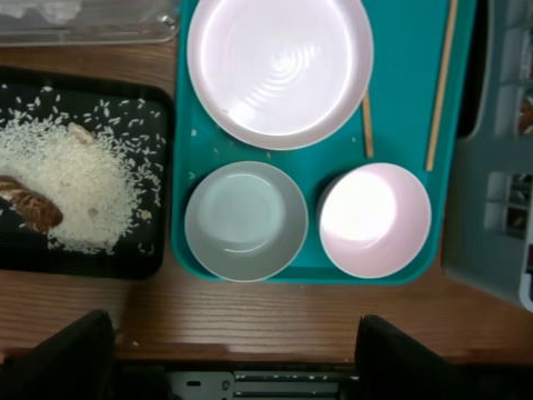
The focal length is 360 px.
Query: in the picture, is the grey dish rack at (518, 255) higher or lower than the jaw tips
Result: The grey dish rack at (518, 255) is higher in the picture.
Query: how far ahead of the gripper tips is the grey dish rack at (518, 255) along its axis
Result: 20.7 cm forward.
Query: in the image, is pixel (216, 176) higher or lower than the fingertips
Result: In the image, pixel (216, 176) appears higher than the fingertips.
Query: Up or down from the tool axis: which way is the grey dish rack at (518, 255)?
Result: Go down.
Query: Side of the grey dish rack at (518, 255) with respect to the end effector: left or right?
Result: Confirmed: right.
